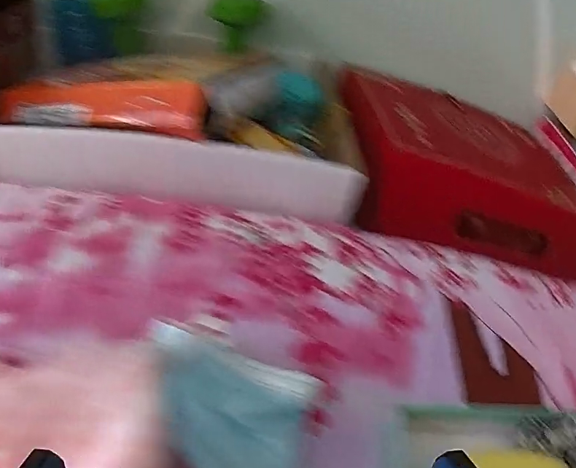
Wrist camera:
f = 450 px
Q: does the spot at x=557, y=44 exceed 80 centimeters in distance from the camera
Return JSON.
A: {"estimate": false}
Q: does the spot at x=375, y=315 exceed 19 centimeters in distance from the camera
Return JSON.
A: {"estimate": true}
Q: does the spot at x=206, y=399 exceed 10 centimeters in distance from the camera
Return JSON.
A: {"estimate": true}
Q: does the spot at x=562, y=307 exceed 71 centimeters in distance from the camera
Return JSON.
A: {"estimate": false}
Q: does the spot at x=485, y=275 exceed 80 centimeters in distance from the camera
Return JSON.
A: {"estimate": false}
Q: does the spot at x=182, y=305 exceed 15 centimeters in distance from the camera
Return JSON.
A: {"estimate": true}
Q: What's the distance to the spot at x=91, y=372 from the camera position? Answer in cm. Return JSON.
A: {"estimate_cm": 15.8}
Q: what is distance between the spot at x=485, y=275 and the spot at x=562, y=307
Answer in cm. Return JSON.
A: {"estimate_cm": 9.3}
